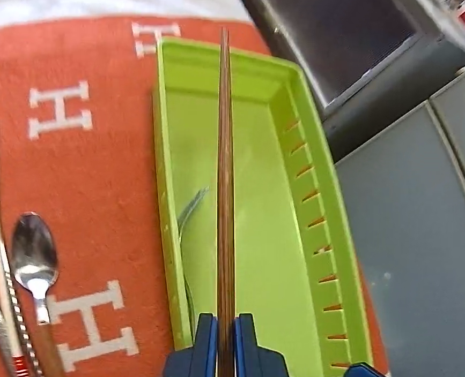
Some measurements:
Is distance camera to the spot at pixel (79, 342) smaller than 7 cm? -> no
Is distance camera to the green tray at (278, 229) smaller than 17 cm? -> no
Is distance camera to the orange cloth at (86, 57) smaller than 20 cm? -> no
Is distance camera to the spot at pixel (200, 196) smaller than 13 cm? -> no
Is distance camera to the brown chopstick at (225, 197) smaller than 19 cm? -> yes
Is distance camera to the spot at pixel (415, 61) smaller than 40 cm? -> no
